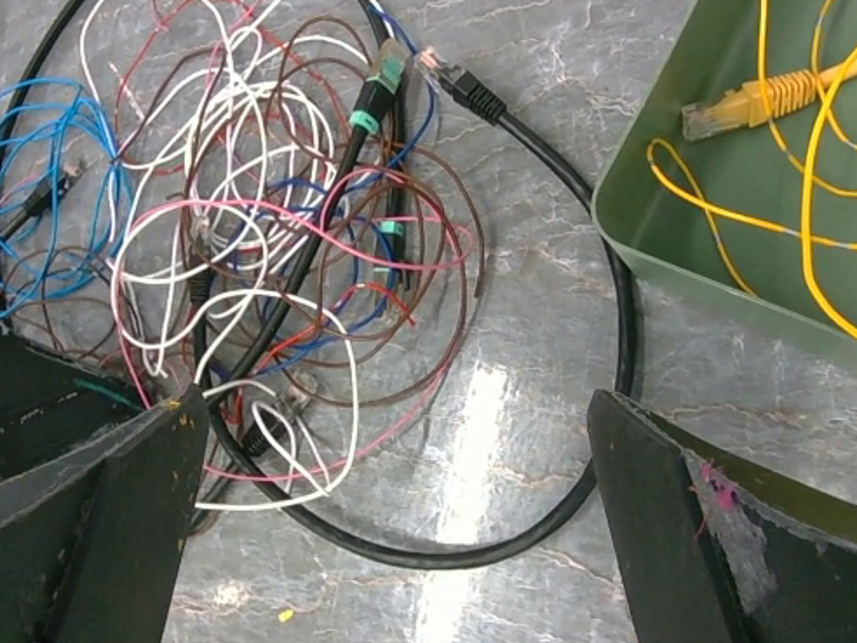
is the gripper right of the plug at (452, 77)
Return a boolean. False
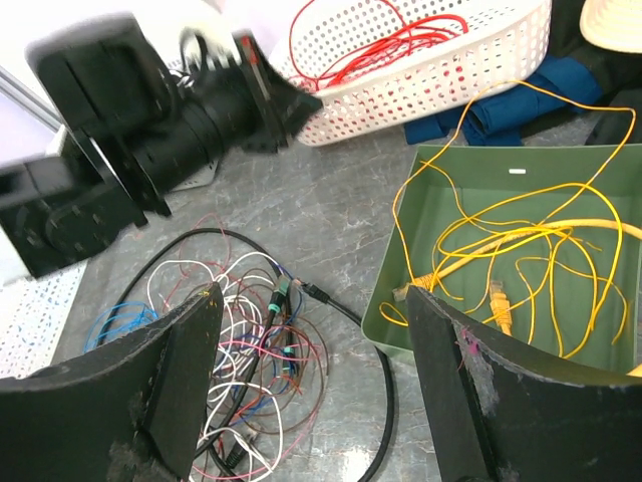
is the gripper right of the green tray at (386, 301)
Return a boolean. False
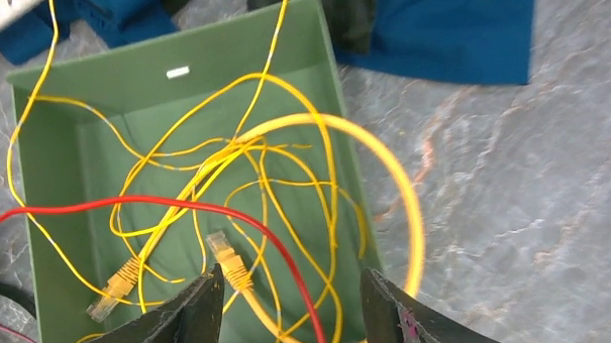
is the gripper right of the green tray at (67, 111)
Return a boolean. True
